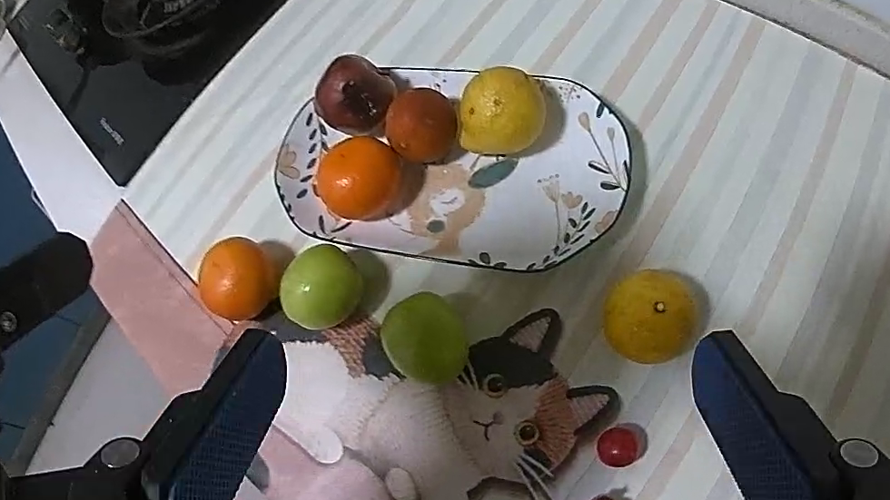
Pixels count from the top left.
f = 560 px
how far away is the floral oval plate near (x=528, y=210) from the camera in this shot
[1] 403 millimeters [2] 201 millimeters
[1]
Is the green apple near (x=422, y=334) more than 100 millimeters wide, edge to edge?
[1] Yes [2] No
[2]
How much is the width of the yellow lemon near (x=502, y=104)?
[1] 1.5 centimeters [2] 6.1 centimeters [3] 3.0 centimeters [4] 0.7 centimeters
[2]
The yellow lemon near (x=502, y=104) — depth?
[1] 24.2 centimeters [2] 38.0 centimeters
[2]
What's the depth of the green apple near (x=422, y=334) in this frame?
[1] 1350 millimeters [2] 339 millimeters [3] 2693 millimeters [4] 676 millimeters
[2]
